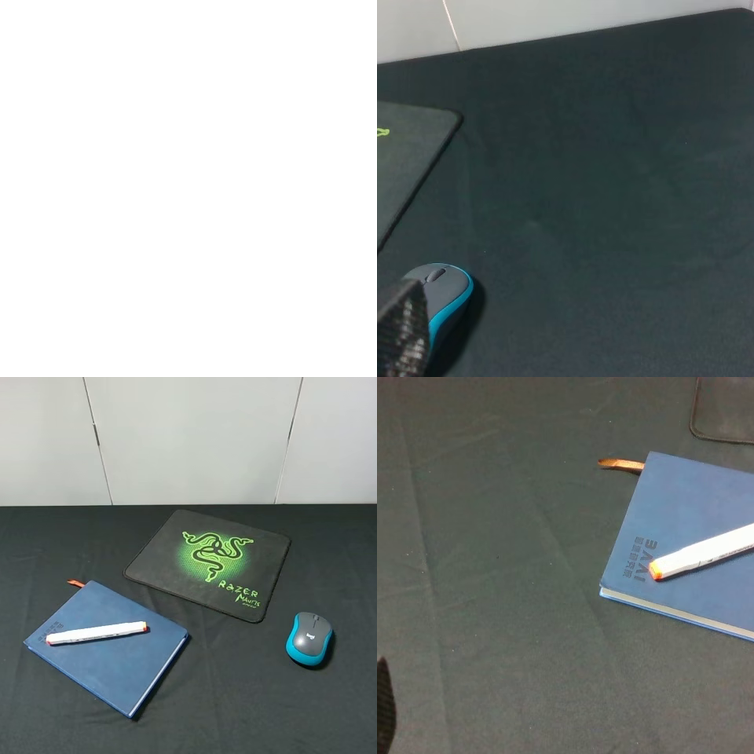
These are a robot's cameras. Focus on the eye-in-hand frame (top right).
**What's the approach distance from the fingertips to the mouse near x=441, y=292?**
roughly 0.216 meters

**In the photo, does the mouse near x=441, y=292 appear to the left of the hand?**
yes

